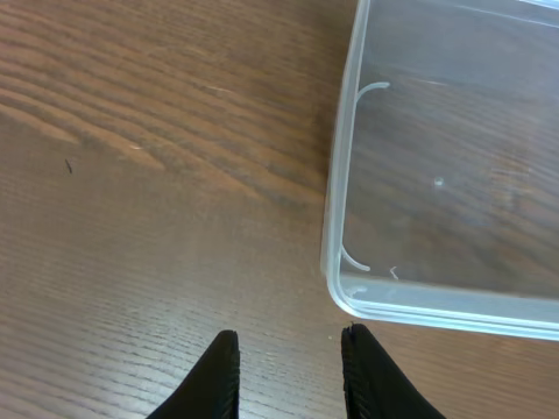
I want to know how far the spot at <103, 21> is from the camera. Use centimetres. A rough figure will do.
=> About 28 cm.
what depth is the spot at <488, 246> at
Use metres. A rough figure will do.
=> About 0.29 m from the camera.
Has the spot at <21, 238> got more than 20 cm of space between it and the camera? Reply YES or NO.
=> YES
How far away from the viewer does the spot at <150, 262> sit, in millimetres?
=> Approximately 271 mm.
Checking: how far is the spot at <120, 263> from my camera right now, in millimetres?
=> Close to 269 mm.
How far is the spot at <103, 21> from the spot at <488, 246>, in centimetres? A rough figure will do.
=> It comes to 34 cm.
